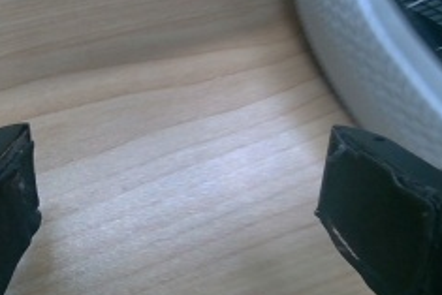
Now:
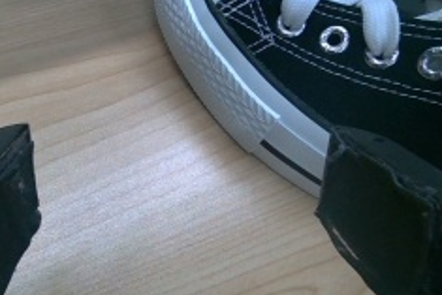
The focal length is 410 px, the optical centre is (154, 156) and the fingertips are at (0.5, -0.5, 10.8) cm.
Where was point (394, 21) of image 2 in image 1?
out of view
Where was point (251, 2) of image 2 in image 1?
out of view
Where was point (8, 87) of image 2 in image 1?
[117, 77]
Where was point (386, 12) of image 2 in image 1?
out of view
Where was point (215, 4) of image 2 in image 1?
out of view
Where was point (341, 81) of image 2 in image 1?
out of view
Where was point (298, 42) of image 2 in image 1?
out of view
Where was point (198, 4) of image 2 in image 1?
out of view
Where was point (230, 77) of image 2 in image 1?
[409, 87]
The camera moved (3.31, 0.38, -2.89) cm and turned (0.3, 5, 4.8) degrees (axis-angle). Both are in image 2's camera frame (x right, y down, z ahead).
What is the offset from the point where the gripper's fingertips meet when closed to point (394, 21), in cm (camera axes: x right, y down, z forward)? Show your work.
Same point in image 1: out of view, so can't triangulate
Depth by eye ~ 13.4 cm
Right of the camera = (x - centre x) * depth / focal length = (394 - 154) * 13.4 / 410 = 7.8 cm
Down from the camera = (y - centre y) * depth / focal length = (21 - 156) * 13.4 / 410 = -4.4 cm
From the fingertips = (right, down, depth) - fingertips = (7.8, -4.4, 13.4) - (0.5, -0.5, 10.8) = (7.3, -3.9, 2.6) cm
Would the fingertips close on that exact spot? no
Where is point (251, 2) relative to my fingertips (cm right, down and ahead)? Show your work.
Same point in image 1: out of view, so can't triangulate
Depth by eye ~ 15.1 cm
Right of the camera = (x - centre x) * depth / focal length = (251 - 154) * 15.1 / 410 = 3.6 cm
Down from the camera = (y - centre y) * depth / focal length = (2 - 156) * 15.1 / 410 = -5.7 cm
From the fingertips = (right, down, depth) - fingertips = (3.6, -5.7, 15.1) - (0.5, -0.5, 10.8) = (3.1, -5.2, 4.3) cm
Would the fingertips close on that exact spot? no
